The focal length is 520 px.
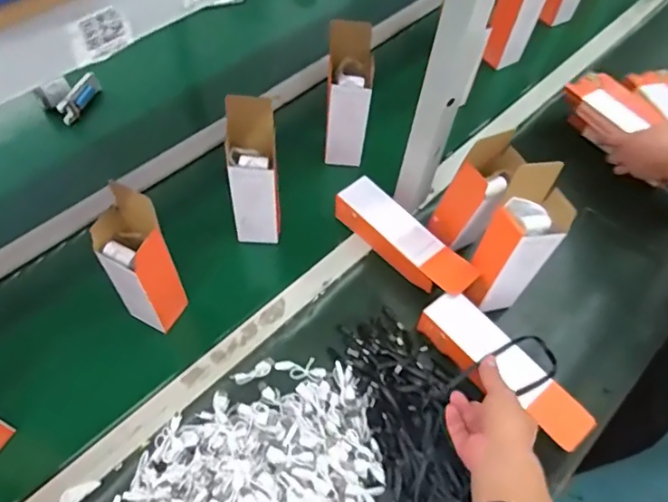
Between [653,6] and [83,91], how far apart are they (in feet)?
4.006

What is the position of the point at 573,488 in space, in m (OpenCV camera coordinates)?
(0.642, 0.637, 1.405)

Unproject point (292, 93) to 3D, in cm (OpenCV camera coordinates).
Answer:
(-8.0, -30.4, 101.6)

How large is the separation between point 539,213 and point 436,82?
0.214m

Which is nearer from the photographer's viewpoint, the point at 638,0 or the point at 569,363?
the point at 569,363

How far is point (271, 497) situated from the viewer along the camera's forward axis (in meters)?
0.575

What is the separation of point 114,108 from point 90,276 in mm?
398

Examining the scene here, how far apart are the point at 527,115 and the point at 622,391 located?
53.1 centimetres

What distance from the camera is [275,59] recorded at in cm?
112.0

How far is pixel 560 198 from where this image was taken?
2.176 feet

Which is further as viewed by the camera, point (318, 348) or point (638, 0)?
point (638, 0)

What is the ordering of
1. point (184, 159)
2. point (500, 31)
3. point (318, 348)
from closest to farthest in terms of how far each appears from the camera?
point (318, 348)
point (184, 159)
point (500, 31)

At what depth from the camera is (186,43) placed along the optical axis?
116.3cm

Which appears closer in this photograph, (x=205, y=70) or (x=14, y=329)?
(x=14, y=329)

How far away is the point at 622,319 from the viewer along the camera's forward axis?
770 mm

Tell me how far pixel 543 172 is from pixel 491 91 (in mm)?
574

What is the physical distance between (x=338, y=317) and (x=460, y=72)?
0.370 m

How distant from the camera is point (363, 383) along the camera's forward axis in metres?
0.710

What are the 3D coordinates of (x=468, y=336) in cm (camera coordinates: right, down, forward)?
(18.1, 11.5, 70.8)

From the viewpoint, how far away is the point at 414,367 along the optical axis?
71.6cm

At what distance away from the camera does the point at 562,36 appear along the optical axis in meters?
1.229

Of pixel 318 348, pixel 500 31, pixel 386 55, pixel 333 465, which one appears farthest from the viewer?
pixel 386 55

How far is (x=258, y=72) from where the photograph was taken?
3.655 ft
